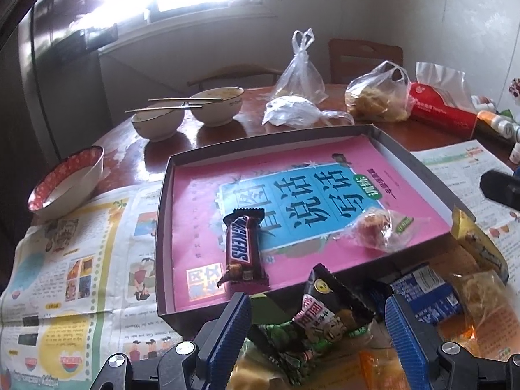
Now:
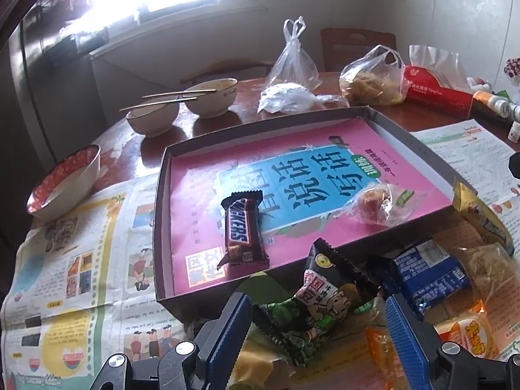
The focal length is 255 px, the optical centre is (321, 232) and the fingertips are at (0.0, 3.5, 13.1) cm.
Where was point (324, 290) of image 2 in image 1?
[322, 315]
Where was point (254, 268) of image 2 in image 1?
[254, 287]
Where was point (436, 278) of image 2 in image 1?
[430, 303]
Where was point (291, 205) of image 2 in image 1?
[292, 224]
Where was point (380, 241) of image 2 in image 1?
[378, 265]
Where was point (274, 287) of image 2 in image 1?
[273, 308]
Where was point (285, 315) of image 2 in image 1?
[283, 337]
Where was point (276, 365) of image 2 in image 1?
[272, 383]
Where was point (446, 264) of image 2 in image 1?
[440, 290]
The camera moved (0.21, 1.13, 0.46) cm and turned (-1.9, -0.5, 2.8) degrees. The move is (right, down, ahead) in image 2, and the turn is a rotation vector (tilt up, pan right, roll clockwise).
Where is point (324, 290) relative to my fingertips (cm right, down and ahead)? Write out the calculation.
Same point in image 1: (322, 315)
Lens distortion: too large to triangulate
Depth ≈ 14.4 cm
Right of the camera = (x − centre x) × depth ÷ focal length = (324 − 321) × 14.4 ÷ 255 = 0.2 cm
Down from the camera = (y − centre y) × depth ÷ focal length = (290 − 232) × 14.4 ÷ 255 = 3.3 cm
Offset = (right, down, depth) − fingertips = (0.2, 3.3, 14.4) − (0.0, 3.5, 13.1) = (0.2, -0.2, 1.3) cm
Between the fingers? maybe
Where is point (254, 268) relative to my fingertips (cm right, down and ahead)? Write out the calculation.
Same point in image 1: (254, 287)
Lens distortion: too large to triangulate
Depth ≈ 18.4 cm
Right of the camera ≈ -5.0 cm
Down from the camera ≈ 2.7 cm
Offset = (right, down, depth) − fingertips = (-5.0, 2.7, 18.4) − (0.0, 3.5, 13.1) = (-5.0, -0.8, 5.3) cm
Between the fingers? no
